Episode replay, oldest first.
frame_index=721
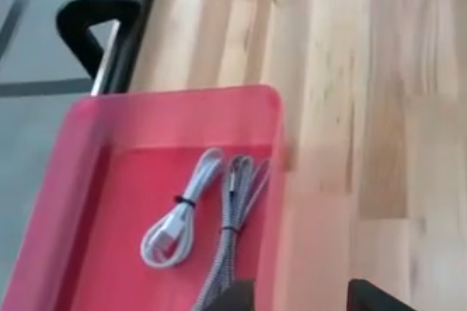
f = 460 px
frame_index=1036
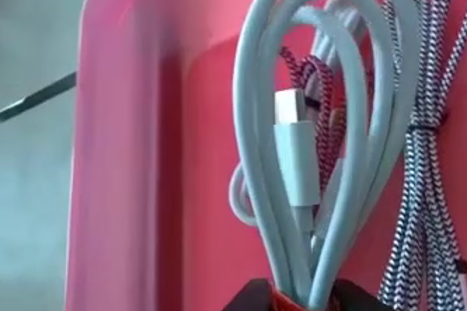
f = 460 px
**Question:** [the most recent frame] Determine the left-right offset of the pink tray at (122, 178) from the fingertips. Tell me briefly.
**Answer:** Around 86 millimeters left.

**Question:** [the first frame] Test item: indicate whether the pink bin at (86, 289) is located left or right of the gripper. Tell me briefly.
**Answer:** From what I can see, left.

